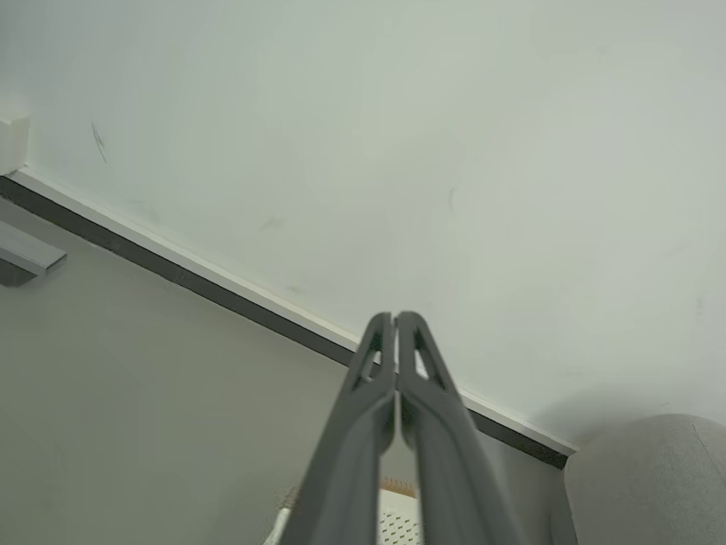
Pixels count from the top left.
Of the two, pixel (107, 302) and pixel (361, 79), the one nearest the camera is pixel (361, 79).
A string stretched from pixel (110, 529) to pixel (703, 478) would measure 71 cm.
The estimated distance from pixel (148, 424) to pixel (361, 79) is 51 cm.
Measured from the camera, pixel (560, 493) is 66 cm away.
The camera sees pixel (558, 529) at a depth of 64 cm.
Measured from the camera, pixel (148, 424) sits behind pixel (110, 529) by 10 cm.
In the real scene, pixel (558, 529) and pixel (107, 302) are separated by 79 cm, point to point.
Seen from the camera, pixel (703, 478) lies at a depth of 49 cm.
